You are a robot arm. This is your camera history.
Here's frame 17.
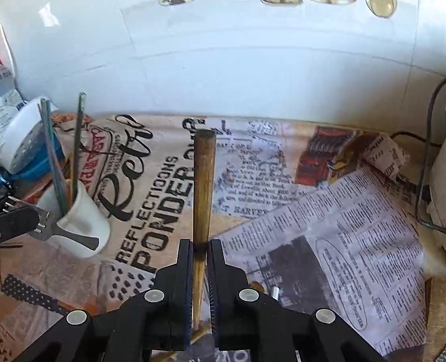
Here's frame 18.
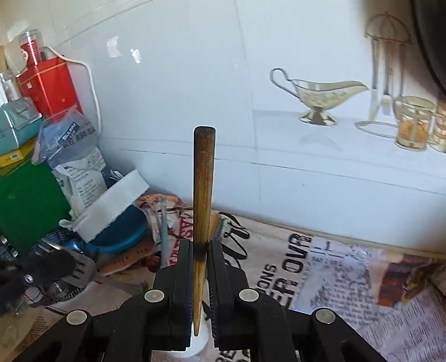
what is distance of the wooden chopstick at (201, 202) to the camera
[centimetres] 10.2 cm
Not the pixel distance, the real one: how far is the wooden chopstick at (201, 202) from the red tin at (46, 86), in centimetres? 53.6 cm
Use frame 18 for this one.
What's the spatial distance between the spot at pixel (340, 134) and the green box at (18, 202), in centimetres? 59.3 cm
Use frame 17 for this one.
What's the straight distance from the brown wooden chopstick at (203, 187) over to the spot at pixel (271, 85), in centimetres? 31.1 cm
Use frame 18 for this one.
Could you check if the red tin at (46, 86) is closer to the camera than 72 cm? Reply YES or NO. YES
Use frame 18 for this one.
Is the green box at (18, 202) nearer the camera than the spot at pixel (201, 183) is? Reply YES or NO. NO
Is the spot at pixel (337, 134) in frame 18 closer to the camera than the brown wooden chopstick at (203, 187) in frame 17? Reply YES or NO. NO
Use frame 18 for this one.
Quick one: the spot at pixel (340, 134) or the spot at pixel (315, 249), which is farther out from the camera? the spot at pixel (315, 249)
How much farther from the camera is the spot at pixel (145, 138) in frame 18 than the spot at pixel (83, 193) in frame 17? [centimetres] 20.0 cm
